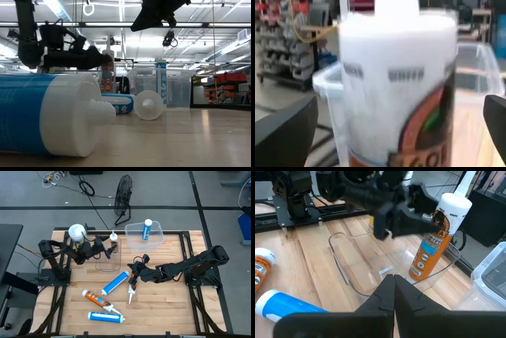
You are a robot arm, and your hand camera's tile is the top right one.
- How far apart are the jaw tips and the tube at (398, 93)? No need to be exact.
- Close to 3 cm.
